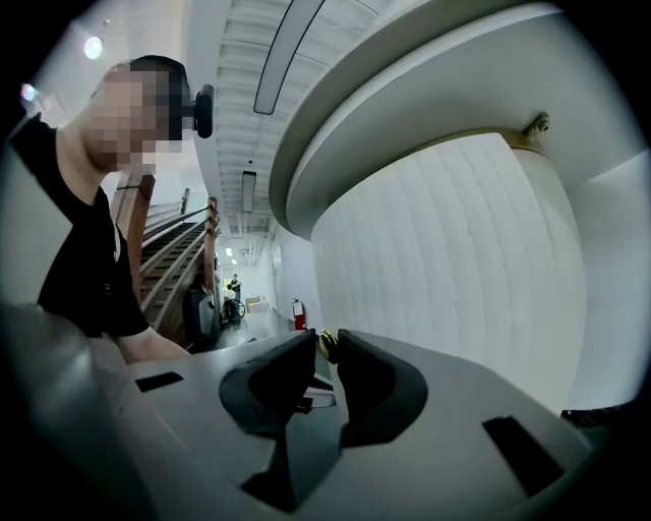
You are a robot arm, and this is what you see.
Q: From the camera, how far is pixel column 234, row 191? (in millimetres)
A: 2707
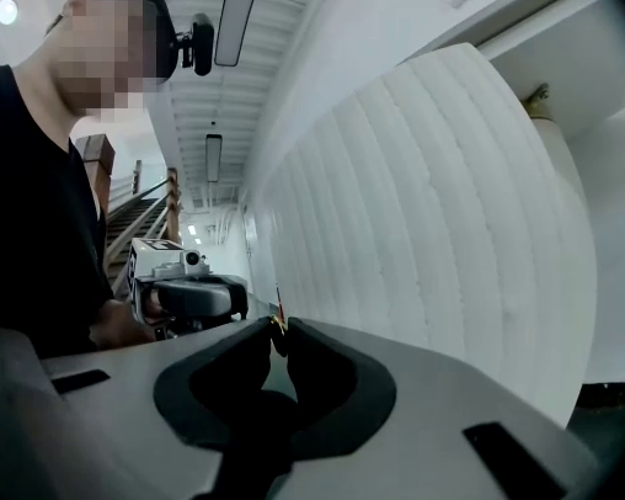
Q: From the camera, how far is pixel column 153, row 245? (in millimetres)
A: 189
